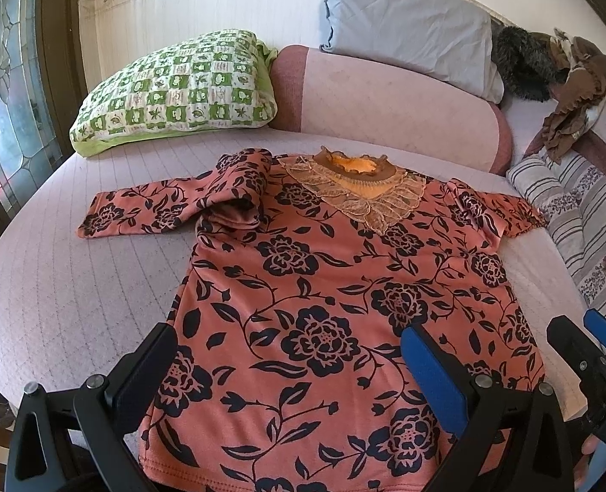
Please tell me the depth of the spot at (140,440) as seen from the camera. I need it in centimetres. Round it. 15
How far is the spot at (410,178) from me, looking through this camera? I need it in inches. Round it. 20
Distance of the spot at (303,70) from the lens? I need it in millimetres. 606
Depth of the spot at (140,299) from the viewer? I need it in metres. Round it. 0.26
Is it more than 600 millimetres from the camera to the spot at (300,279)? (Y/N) N
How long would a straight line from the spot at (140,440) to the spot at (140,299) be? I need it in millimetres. 161
